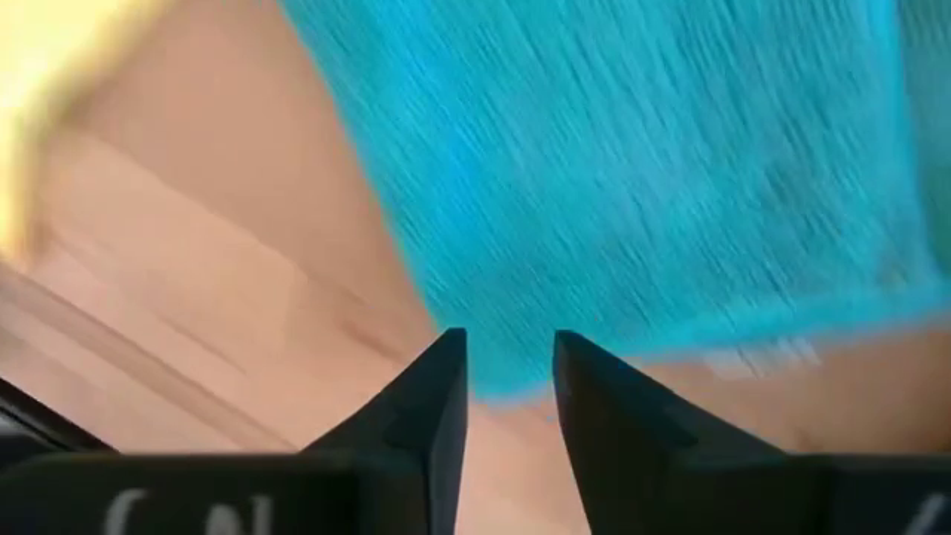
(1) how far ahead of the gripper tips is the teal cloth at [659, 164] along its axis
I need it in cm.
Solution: Looks like 4.2 cm.
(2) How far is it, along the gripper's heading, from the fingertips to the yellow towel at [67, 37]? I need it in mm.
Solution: 99 mm forward.
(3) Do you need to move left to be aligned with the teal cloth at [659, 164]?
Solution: nope
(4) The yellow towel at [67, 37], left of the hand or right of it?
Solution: The yellow towel at [67, 37]? left.
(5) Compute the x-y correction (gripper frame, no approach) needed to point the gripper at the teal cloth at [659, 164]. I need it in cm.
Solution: It's 4.2 cm right and 3.5 cm up.
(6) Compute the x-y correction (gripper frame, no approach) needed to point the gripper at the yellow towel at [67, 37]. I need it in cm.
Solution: Shift 16.1 cm left and 7.3 cm up.
